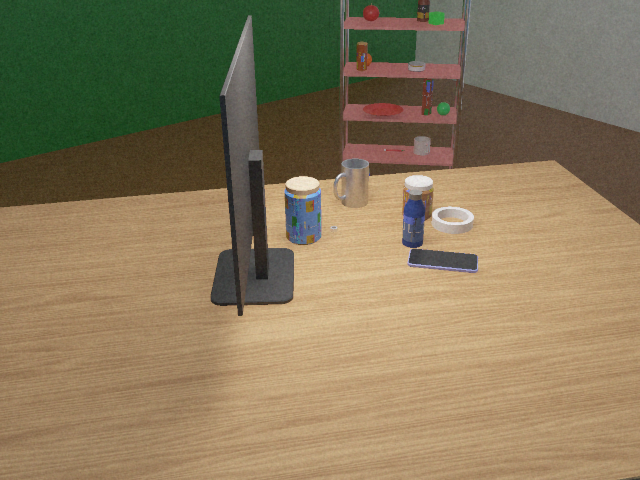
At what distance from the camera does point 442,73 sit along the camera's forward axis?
327.6 cm

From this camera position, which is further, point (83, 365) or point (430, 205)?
point (430, 205)

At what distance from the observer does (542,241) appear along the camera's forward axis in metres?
1.578

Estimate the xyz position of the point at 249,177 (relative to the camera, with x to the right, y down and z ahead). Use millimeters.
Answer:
(-137, -122, 1312)

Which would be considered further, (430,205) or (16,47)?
(16,47)

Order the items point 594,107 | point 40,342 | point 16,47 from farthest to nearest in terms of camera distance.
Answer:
point 594,107 → point 16,47 → point 40,342

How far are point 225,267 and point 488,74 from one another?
4421 millimetres

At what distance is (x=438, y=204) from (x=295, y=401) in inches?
32.32

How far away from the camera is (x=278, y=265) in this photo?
1475 millimetres

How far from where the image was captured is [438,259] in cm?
149.3

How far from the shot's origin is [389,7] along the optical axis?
18.259ft

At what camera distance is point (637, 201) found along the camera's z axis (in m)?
3.571

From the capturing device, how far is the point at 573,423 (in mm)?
1058

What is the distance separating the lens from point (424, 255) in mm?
1510

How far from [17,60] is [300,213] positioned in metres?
3.177

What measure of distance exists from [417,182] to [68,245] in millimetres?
847

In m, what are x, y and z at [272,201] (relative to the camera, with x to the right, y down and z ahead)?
(-0.126, -0.102, 1.786)
